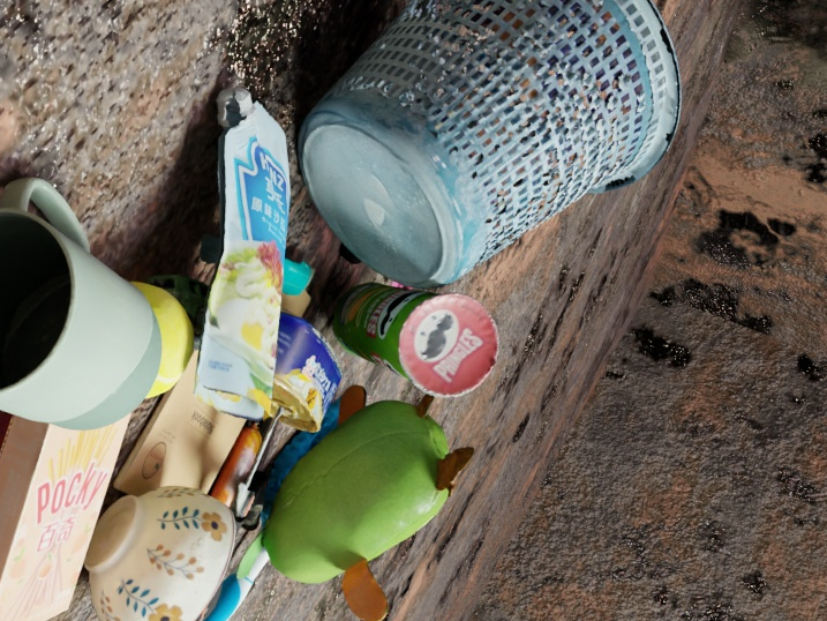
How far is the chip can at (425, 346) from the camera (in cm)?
83.0
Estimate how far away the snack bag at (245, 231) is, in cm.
63.8
